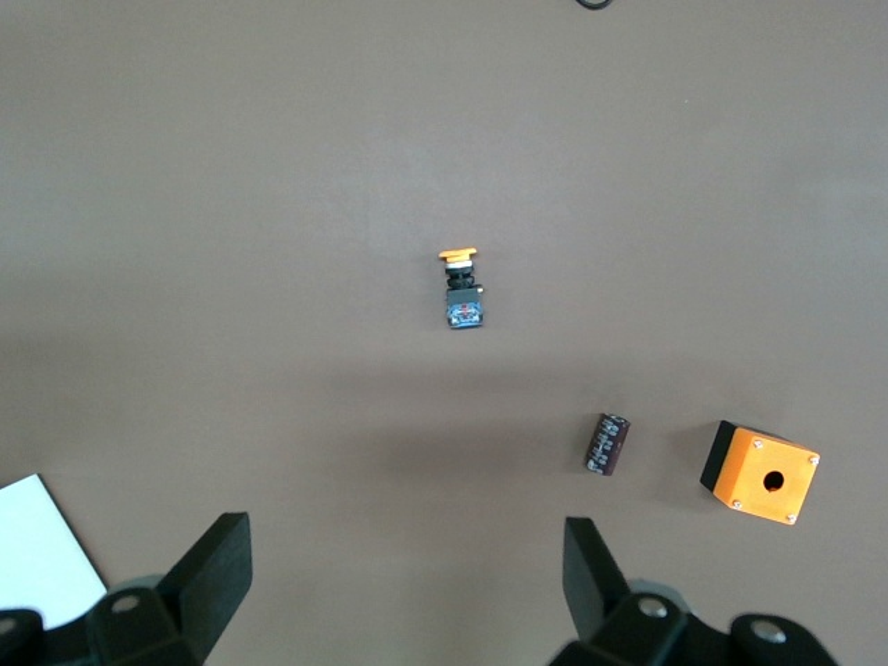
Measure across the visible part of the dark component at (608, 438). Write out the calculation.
Actual size ≈ 6.3 cm
Opposite edges: (597, 472), (616, 415)
Size in pixels = √((616 − 597)² + (472 − 415)²) = 60 px
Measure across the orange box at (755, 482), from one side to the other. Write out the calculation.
Actual size ≈ 8.1 cm
Opposite edges: (745, 512), (771, 436)
Size in pixels = √((771 − 745)² + (512 − 436)²) = 80 px
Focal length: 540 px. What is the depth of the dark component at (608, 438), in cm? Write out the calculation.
Distance = focal length × actual size ÷ size in pixels = 540 × 6.3 ÷ 60 = 56.7 cm
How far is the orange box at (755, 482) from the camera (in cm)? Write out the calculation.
Distance = focal length × actual size ÷ size in pixels = 540 × 8.1 ÷ 80 = 54.7 cm
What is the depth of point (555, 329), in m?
0.575
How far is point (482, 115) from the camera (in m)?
0.548
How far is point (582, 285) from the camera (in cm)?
56.9
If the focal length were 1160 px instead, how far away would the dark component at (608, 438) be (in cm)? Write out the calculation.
Distance = focal length × actual size ÷ size in pixels = 1160 × 6.3 ÷ 60 = 121.8 cm
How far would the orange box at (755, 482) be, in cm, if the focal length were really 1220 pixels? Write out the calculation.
Distance = focal length × actual size ÷ size in pixels = 1220 × 8.1 ÷ 80 = 123.5 cm
